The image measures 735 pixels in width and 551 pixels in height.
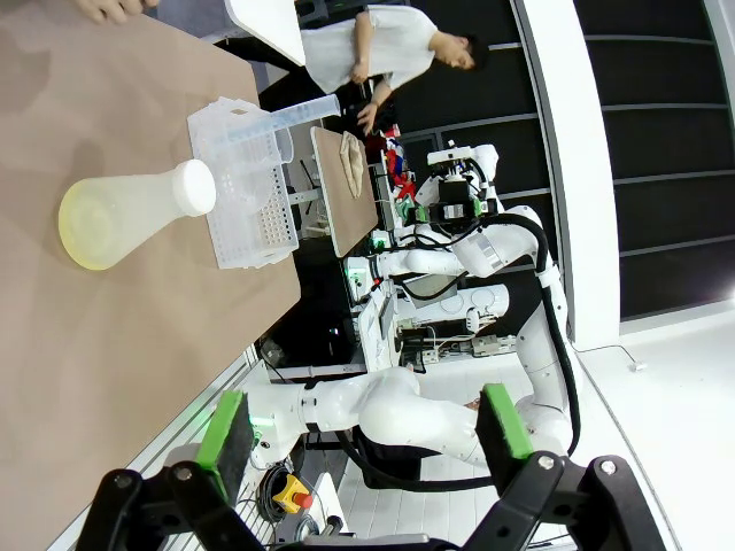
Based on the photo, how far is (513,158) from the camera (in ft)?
15.102

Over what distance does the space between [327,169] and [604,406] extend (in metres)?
3.363

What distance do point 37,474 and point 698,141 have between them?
605.4 cm

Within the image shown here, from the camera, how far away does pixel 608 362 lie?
4152mm

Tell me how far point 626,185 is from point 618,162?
11.64 inches

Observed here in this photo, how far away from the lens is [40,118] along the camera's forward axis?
0.318 m

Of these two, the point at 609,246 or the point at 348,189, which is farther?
the point at 609,246

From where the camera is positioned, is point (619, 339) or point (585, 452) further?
point (619, 339)

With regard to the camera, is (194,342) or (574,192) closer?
(194,342)

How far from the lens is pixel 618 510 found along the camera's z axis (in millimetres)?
72

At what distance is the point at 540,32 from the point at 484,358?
3.947m

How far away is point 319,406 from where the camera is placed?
2.736ft

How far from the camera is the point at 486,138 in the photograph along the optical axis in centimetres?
460.0

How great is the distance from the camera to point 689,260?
14.001 ft

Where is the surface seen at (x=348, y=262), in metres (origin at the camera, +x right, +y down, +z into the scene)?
(-0.088, -0.098, 2.000)

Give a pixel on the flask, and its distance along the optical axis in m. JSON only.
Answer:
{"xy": [126, 212], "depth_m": 0.351}

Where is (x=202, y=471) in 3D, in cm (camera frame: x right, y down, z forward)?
(-4.3, 5.0, 9.6)

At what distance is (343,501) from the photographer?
3085 mm
